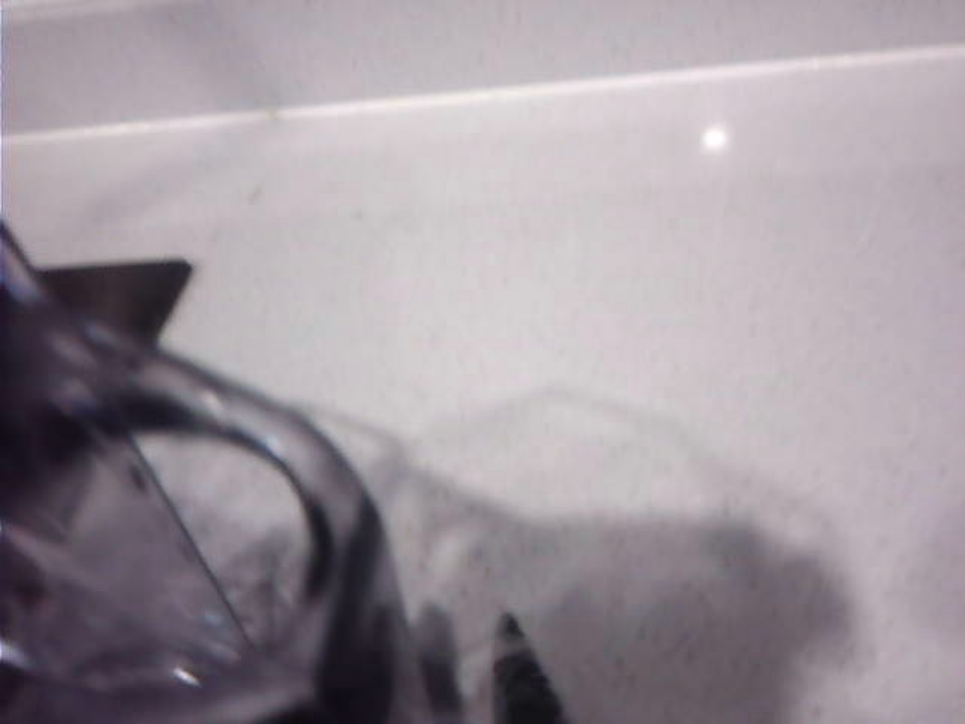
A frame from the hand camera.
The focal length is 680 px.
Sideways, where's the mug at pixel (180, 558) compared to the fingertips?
Left by 0.062 m.
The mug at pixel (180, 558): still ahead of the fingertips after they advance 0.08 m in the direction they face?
No.
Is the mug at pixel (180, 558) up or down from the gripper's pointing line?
Down.
